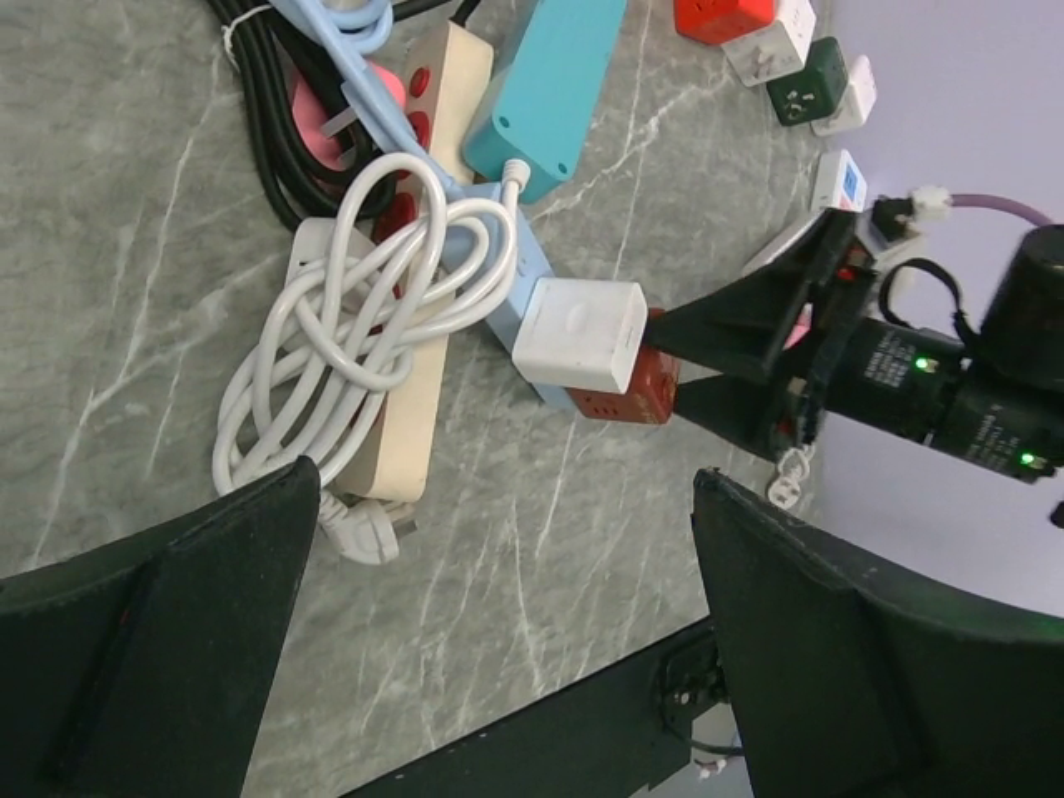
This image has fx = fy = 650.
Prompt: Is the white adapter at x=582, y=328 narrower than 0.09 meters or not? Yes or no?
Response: yes

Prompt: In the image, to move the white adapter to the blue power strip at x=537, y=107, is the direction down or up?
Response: up

